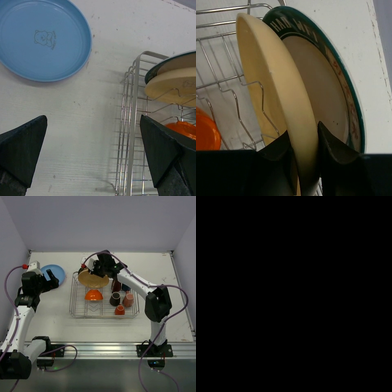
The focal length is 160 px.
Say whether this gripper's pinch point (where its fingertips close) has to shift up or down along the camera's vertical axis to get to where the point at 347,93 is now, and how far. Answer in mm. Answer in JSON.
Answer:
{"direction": "up", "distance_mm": 24}

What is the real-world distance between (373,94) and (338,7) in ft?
0.701

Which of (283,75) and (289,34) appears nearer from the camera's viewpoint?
(283,75)

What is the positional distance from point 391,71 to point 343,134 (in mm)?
349

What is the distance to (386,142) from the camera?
0.403m

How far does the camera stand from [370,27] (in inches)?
14.35

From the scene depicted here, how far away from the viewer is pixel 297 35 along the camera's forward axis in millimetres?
151

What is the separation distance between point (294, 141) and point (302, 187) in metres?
0.031

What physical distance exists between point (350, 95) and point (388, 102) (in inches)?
14.36

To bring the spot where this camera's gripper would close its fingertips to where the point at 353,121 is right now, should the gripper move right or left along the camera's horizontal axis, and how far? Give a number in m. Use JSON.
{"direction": "right", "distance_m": 0.030}

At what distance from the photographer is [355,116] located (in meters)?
0.105

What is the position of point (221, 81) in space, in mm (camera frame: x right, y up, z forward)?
(-112, 26, 262)

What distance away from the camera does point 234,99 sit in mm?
271

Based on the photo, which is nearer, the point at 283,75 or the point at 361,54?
the point at 283,75

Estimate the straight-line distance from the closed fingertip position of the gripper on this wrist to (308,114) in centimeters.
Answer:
5.1

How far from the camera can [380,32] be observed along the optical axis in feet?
1.241

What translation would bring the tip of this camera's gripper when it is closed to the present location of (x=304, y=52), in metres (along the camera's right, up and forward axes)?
(-0.003, 0.064, 0.008)

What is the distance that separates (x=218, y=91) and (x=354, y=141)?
222 mm

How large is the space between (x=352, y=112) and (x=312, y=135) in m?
0.033

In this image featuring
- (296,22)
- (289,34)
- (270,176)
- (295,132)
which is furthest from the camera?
(289,34)

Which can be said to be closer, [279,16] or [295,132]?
[295,132]

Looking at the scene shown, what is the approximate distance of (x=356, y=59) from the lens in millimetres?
355

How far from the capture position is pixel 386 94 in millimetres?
395

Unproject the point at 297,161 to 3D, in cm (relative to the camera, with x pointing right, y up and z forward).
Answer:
(0.2, -3.7, 9.5)

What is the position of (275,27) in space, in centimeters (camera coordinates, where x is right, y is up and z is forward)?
(-1.9, 7.2, 16.7)

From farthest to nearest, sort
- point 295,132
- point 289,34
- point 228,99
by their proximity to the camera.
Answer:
1. point 228,99
2. point 289,34
3. point 295,132

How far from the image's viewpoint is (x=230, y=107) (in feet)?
0.881
